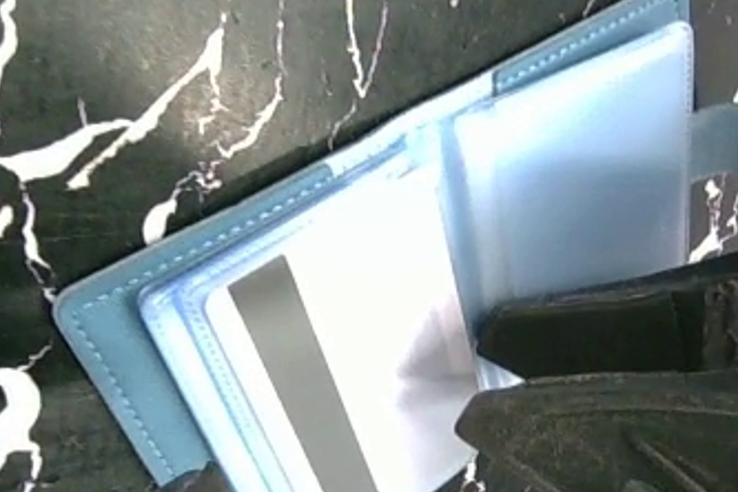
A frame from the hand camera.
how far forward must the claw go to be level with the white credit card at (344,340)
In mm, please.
43
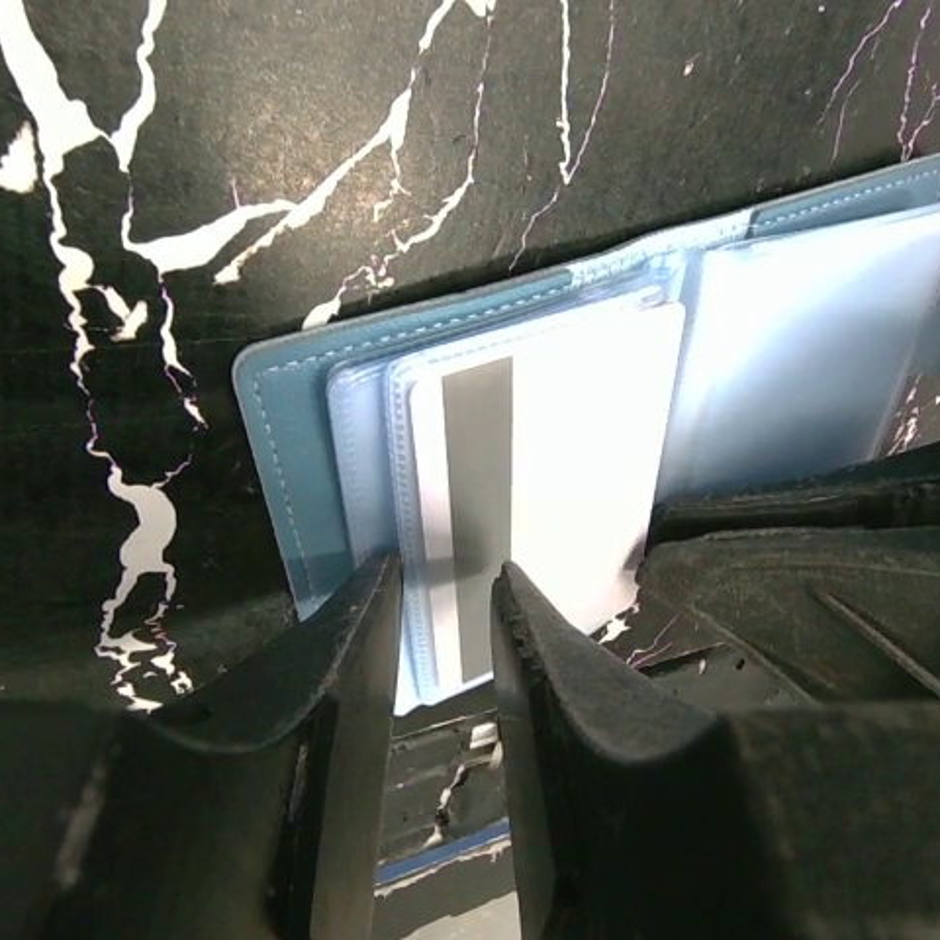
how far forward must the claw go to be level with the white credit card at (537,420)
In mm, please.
16
